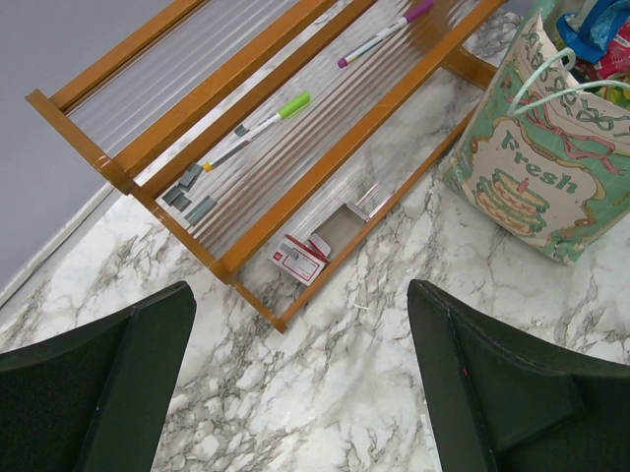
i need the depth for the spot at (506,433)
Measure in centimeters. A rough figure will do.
~7 cm
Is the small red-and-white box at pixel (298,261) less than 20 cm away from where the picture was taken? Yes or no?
no
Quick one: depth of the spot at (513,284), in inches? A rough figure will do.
~19 in
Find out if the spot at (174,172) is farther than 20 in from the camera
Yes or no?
no
